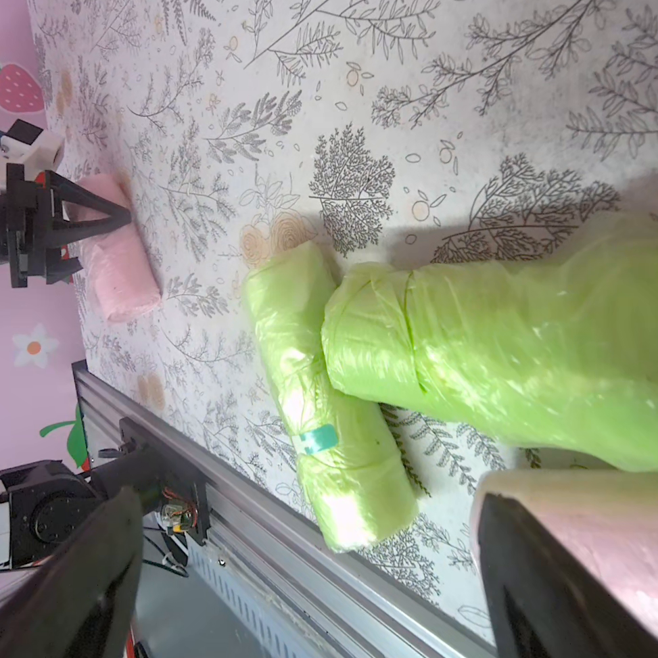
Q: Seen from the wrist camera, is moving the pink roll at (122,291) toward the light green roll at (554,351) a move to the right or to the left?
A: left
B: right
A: B
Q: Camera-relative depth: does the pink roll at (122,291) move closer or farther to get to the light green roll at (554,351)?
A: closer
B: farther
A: A
